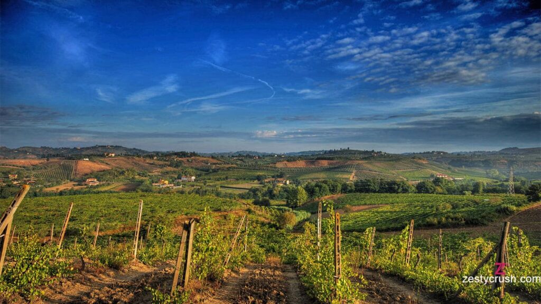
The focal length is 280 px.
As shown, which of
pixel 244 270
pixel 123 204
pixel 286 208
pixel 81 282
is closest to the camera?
pixel 81 282

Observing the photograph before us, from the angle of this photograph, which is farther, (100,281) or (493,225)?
(493,225)

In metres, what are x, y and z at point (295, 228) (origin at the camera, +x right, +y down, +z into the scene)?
(4.14, 12.97, 47.44)

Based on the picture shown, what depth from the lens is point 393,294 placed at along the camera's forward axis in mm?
8828

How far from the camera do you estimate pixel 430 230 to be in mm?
37781

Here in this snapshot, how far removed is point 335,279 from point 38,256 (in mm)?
6822

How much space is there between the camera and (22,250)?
749 cm

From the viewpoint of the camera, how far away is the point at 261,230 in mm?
36375

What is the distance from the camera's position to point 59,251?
277 inches

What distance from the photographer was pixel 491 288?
22.8 feet

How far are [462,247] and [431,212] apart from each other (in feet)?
86.3

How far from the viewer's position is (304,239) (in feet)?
47.5

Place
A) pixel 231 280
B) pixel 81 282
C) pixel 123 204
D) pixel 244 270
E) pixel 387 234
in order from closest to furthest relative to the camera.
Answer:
pixel 81 282 < pixel 231 280 < pixel 244 270 < pixel 387 234 < pixel 123 204

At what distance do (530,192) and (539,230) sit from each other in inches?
1195

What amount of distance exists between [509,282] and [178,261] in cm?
963

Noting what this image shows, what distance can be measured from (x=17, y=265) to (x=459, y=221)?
154 ft

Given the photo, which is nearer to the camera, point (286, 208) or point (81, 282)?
point (81, 282)

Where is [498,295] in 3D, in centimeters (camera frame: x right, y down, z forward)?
(535, 336, 659)

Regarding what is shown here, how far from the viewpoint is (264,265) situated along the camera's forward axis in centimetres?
1455

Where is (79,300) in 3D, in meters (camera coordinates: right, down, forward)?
(-4.63, 3.61, 6.82)

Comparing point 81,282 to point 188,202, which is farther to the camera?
point 188,202

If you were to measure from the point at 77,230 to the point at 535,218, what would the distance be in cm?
5589

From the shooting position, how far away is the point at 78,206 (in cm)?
4466
